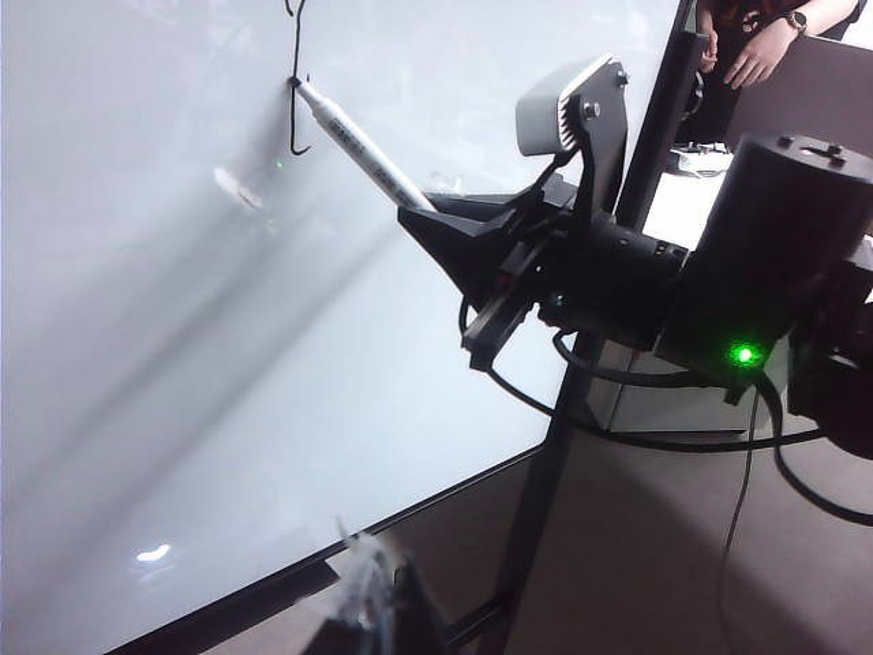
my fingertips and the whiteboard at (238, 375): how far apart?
Approximately 37.6cm.
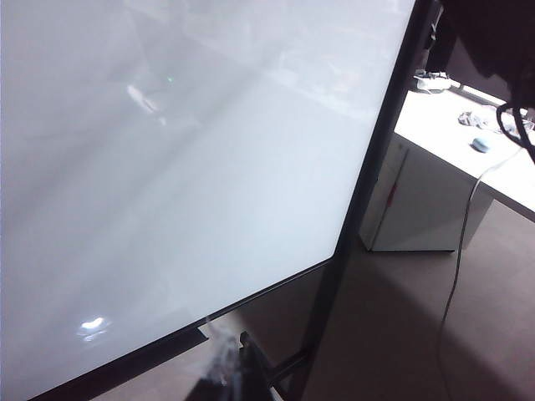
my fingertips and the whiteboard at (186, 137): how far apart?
Approximately 34.8cm.
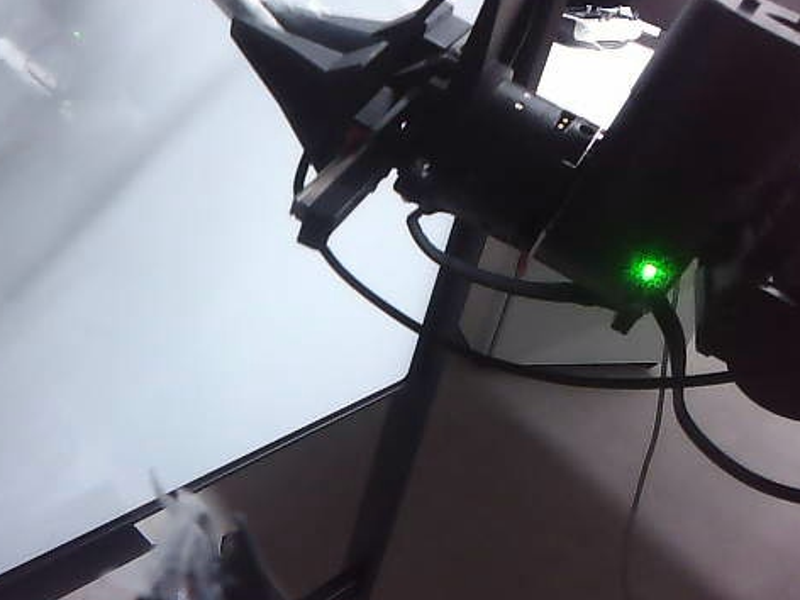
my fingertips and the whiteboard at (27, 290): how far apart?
Approximately 37.5cm.
